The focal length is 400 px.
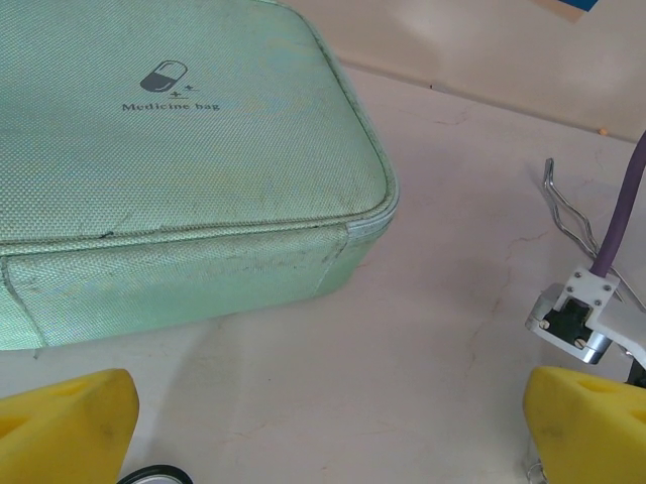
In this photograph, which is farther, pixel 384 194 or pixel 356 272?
pixel 356 272

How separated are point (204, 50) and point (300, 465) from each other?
0.873 feet

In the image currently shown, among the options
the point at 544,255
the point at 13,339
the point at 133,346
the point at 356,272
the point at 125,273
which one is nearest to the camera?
the point at 125,273

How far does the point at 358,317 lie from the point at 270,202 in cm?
12.3

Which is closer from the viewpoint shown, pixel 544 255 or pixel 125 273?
pixel 125 273

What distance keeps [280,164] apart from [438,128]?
30.6 centimetres

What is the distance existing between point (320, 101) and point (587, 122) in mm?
571

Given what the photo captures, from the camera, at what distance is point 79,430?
0.07 m

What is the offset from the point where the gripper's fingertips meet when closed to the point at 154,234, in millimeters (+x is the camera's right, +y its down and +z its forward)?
(-79, -38, 87)

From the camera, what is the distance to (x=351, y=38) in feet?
1.63

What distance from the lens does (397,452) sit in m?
0.24

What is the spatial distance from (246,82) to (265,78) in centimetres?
1.5

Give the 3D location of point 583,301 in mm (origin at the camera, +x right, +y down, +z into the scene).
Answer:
(136, 32, 205)

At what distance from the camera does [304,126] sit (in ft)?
0.82

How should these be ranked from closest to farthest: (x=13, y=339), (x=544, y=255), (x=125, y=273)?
(x=125, y=273) → (x=13, y=339) → (x=544, y=255)

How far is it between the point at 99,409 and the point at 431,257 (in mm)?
302

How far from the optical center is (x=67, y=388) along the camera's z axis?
0.271 feet

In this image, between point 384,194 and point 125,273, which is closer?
point 125,273

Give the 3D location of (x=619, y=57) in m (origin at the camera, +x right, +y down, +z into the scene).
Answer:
(0.411, -0.255, 0.547)

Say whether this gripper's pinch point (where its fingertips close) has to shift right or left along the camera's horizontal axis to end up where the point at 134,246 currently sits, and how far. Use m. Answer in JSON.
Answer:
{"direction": "left", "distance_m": 0.086}

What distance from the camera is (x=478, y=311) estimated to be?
33.0 cm

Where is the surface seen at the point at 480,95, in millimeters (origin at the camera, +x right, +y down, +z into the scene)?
(230, -214, 578)

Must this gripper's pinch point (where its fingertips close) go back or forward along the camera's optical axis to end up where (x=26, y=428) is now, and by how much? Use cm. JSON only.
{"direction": "back", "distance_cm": 2.4}

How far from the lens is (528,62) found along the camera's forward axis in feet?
1.77

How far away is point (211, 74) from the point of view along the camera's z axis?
0.25 m

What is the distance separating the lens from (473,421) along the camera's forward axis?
0.27 metres

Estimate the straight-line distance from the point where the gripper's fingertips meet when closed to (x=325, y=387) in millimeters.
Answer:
171
